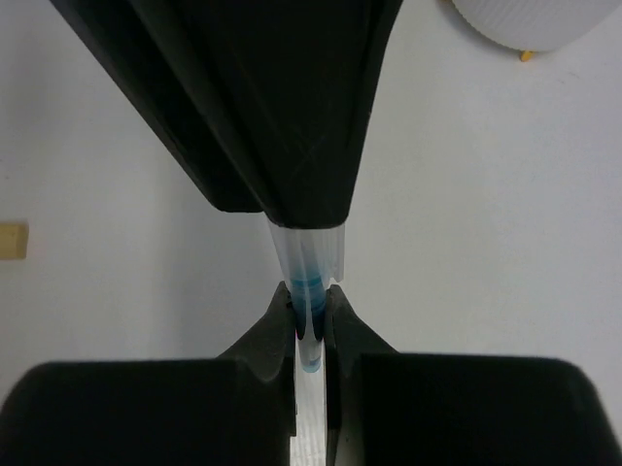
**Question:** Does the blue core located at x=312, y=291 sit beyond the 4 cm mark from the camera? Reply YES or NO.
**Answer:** YES

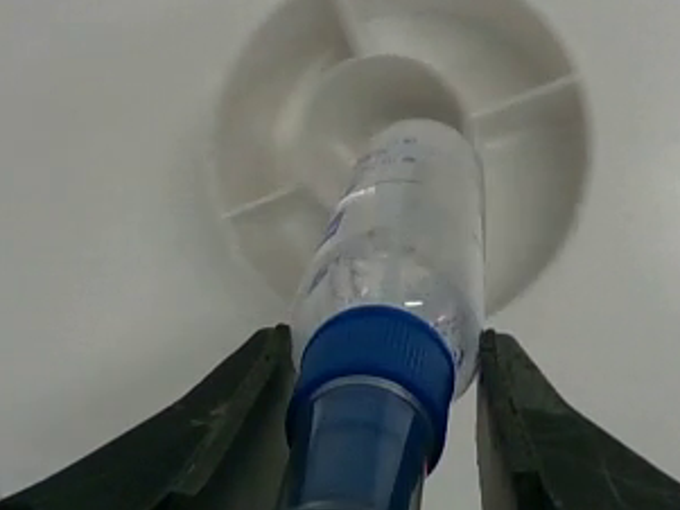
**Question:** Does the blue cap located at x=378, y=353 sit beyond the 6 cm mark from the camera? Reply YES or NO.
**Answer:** YES

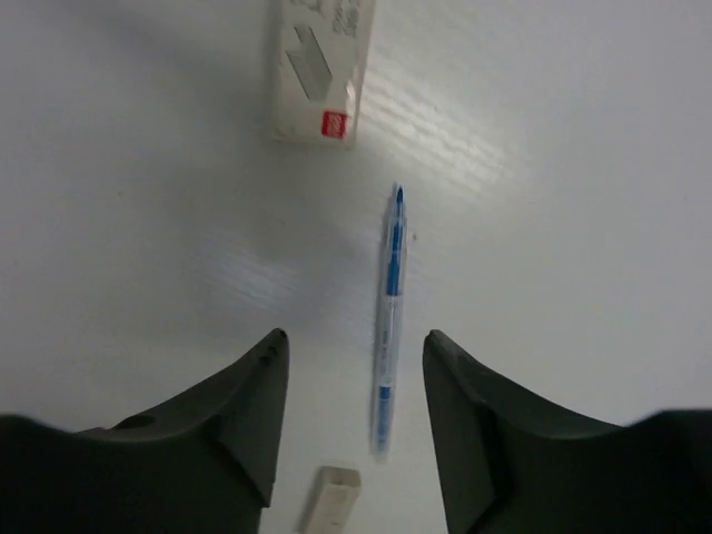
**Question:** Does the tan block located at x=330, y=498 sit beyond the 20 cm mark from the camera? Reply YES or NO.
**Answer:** YES

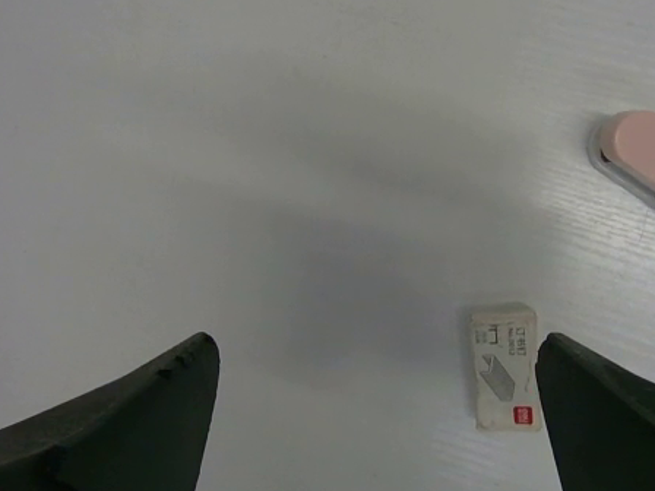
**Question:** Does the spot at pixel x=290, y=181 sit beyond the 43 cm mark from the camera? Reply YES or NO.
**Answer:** NO

